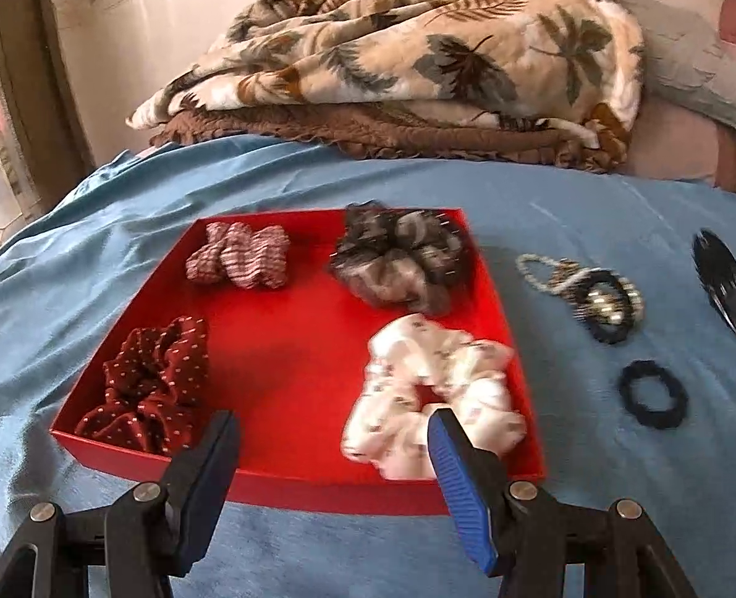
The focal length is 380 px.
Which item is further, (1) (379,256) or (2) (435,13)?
(2) (435,13)

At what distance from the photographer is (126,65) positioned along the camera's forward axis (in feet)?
2.546

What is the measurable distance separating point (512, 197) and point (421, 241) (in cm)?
22.4

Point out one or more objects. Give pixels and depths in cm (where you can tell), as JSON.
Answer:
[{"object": "black hair tie", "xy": [653, 395]}, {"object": "red tray", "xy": [290, 361], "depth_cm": 22.6}, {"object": "leaf-patterned blanket", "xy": [432, 52], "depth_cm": 44.5}]

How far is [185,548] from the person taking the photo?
5.9cm

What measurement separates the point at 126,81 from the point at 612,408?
4.127ft

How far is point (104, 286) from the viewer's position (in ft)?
1.001

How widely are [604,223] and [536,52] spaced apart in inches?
10.80

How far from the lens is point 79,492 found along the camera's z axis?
14.4 centimetres

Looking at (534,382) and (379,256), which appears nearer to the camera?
(534,382)

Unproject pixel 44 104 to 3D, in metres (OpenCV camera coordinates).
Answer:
(-0.901, -0.582, 0.675)

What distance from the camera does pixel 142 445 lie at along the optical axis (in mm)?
150

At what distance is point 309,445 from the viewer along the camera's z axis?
0.180 m

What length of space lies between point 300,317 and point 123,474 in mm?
154

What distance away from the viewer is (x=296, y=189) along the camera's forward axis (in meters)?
0.459

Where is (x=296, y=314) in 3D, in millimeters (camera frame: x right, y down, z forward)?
(-49, 10, 261)

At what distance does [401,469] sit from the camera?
0.144 meters

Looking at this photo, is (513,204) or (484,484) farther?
(513,204)
